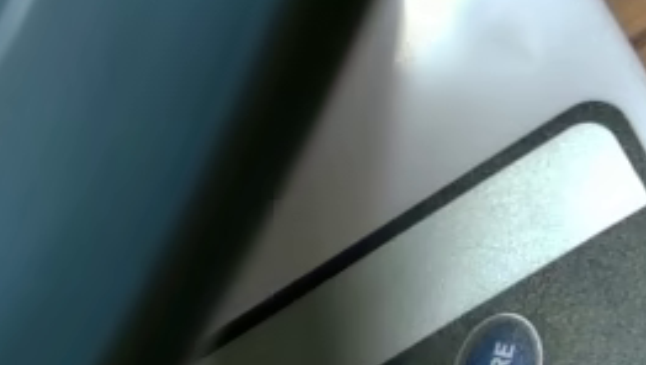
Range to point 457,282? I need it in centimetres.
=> 10.3 cm.
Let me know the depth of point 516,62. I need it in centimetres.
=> 10.0 cm.
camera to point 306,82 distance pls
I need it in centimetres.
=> 10.3 cm.
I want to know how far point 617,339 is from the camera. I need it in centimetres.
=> 10.4 cm.
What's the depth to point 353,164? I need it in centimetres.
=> 10.2 cm.
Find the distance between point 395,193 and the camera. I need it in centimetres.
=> 10.2 cm.
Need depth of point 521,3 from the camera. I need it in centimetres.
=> 10.0 cm.
